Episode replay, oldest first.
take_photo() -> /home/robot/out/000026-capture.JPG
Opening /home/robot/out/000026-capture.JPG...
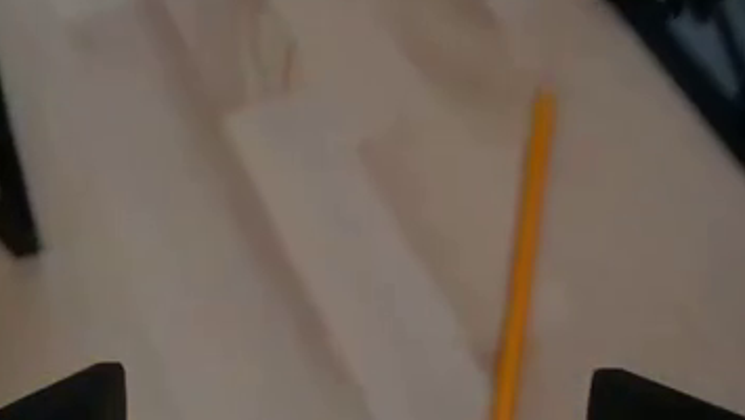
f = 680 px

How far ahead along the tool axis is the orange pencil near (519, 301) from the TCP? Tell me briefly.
0.150 meters or so.
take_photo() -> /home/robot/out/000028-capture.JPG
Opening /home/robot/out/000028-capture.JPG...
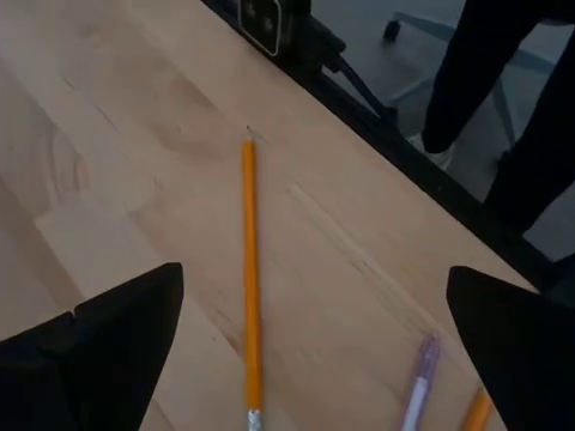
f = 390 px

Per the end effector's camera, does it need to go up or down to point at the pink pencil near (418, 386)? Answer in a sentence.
It has to go down to point at the pink pencil near (418, 386).
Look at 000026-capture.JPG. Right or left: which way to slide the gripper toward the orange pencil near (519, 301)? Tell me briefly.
Going by the photo, right.
